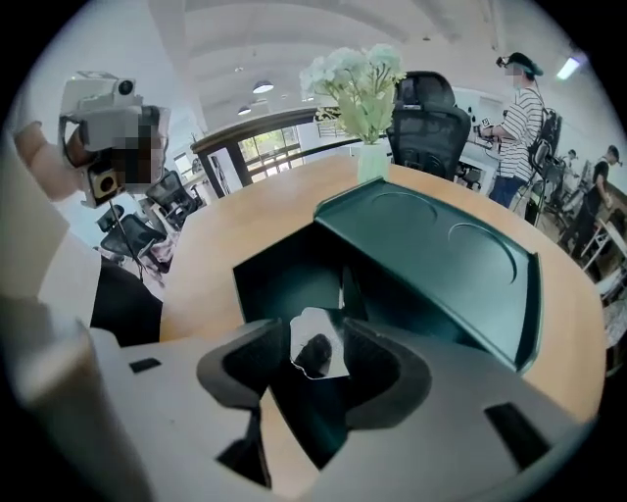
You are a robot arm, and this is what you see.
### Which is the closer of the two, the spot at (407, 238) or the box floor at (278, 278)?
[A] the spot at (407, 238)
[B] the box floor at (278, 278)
A

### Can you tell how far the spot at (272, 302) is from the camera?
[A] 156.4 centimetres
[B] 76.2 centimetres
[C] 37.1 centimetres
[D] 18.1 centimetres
D

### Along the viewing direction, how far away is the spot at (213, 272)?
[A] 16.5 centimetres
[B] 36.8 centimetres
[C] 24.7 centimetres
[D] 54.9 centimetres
C

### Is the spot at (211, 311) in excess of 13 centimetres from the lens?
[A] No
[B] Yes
B

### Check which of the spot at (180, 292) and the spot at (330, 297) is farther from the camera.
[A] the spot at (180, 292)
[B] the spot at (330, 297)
A

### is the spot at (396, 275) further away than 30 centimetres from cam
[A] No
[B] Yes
A

